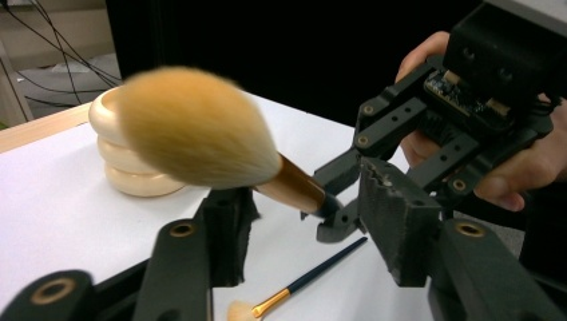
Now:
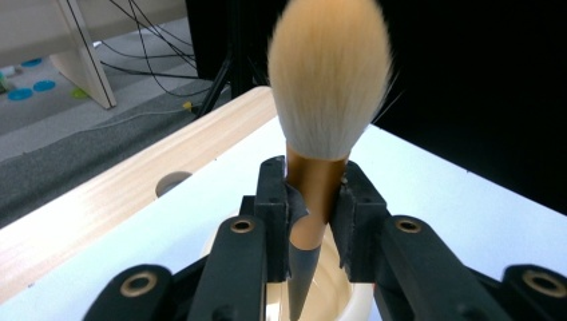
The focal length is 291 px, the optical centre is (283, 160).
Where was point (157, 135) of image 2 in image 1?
hidden
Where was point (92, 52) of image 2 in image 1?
[14, 84]
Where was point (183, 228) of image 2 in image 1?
[93, 140]
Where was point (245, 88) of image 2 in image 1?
hidden
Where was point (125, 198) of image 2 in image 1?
[46, 134]
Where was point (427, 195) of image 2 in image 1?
[276, 123]
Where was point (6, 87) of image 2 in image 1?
out of view
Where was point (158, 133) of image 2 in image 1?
hidden
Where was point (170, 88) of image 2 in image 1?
hidden
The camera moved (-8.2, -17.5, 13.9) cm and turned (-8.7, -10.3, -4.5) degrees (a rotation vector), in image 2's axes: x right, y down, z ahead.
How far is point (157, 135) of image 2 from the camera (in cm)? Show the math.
Same point in image 1: hidden, so can't triangulate
Depth ≈ 136.6 cm
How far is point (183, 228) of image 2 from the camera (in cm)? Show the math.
Same point in image 1: (93, 140)
Lens distortion: small
Corrected for the turn = (93, 140) rotated by (8.7, 10.3, 4.5) degrees = (160, 87)
Parallax in y = 87 - 228 = -141 px
Pixels from centre = 87 - 160 = -73 px
Depth = (focal length · move down - pixels from centre · move ahead) / parallax = (291 · (-17.5) - (-73) · 13.9) / (-141) = (-5092.5 - (-1014.7)) / (-141) = -4077.8 / (-141) = 28.9 cm
